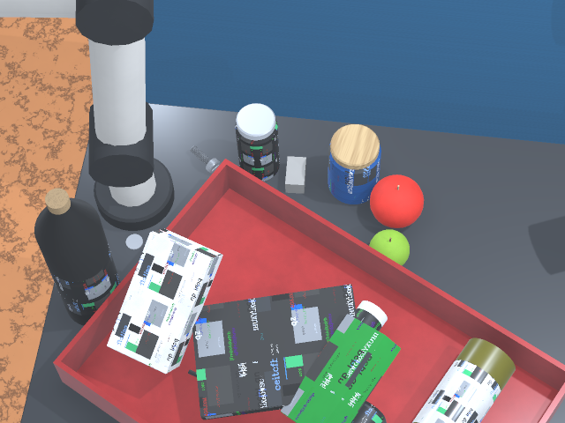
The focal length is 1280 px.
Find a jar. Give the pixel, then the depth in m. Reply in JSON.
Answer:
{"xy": [258, 141], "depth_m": 1.888}

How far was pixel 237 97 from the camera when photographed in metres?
2.323

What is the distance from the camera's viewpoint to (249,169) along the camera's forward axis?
6.431 feet

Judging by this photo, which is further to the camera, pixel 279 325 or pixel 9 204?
pixel 9 204

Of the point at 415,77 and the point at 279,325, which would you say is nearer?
the point at 279,325

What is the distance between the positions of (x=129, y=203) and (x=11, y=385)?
1.017 m

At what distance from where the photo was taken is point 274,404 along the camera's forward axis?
1753mm

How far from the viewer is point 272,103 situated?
232.6cm

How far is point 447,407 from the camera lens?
172.8 centimetres

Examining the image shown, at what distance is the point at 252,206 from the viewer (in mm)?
1969

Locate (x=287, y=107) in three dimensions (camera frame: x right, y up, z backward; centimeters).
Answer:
(0.9, 19.0, -233.0)

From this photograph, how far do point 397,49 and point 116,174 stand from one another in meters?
0.570

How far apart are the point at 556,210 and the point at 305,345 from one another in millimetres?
465

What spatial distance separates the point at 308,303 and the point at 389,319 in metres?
0.146

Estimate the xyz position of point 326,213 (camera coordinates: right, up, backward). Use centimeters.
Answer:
(6.7, -0.3, -196.3)

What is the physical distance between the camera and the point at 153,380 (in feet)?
6.032

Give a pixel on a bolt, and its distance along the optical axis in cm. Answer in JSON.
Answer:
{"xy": [206, 159], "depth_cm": 199.5}

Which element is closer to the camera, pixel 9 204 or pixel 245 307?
pixel 245 307

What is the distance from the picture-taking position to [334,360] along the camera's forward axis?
1.744 m
